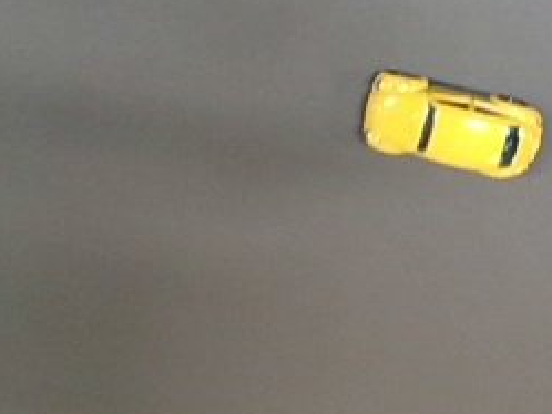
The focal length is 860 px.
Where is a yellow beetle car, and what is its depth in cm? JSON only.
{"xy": [440, 122], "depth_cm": 48.6}
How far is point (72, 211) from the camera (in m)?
0.559
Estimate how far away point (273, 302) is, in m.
0.568
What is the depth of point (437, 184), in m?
0.543
